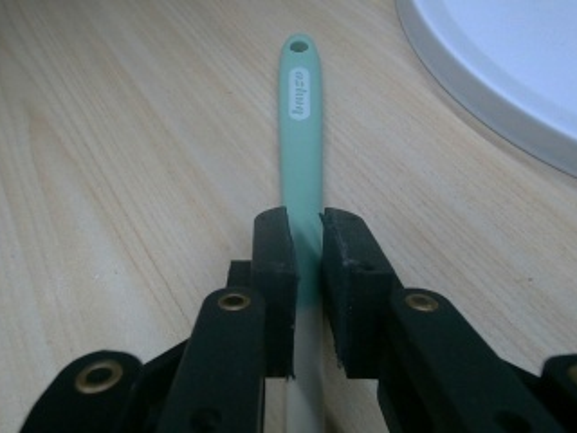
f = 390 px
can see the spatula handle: YES
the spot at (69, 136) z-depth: 13.7 centimeters
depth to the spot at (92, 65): 15.3 centimeters
